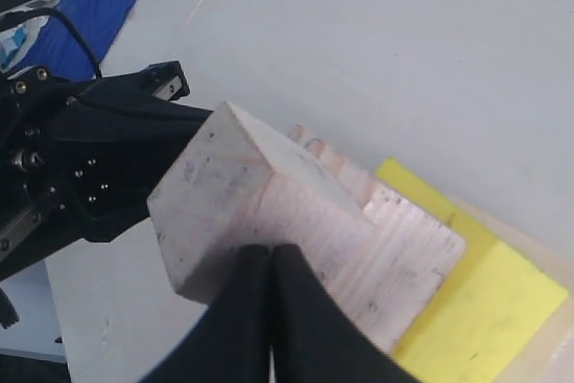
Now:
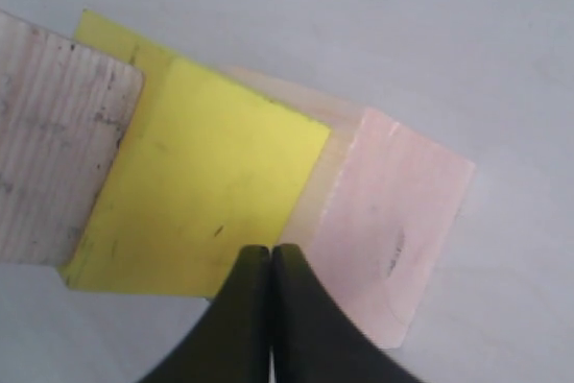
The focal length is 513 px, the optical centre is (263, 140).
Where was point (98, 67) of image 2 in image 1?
[447, 238]
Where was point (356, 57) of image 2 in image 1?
[551, 191]
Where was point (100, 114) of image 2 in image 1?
[436, 268]
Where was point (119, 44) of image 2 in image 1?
[436, 204]
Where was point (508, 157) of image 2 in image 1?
out of view
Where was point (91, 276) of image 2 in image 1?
hidden
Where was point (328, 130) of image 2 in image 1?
[568, 293]
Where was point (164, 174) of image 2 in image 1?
[462, 314]
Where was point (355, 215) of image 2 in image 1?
[571, 361]
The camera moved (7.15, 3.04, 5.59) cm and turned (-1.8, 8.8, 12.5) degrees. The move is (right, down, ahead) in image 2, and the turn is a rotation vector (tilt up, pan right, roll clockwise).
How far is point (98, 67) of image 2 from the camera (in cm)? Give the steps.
Match in image 1: (447, 238)
Lens distortion: small
Without the rotation = (447, 238) rotated by (1.8, -8.8, -12.5) degrees = (376, 186)
Shift in x = 376 - 98 = 278 px
Pixels from centre = 376 - 263 = 113 px
Depth = (focal length × move right - pixels from centre × move ahead) / shift = (513 × 7.15 - 113 × 5.59) / 278 = (3667.95 - 631.67) / 278 = 3036.28 / 278 = 10.9 cm
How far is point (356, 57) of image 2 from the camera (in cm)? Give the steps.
Match in image 1: (551, 191)
Lens distortion: small
Without the rotation = (551, 191) rotated by (1.8, -8.8, -12.5) degrees = (457, 121)
Shift in x = 457 - 356 = 101 px
Pixels from centre = 457 - 263 = 194 px
Depth = (focal length × move right - pixels from centre × move ahead) / shift = (513 × 7.15 - 194 × 5.59) / 101 = (3667.95 - 1084.46) / 101 = 2583.49 / 101 = 25.6 cm
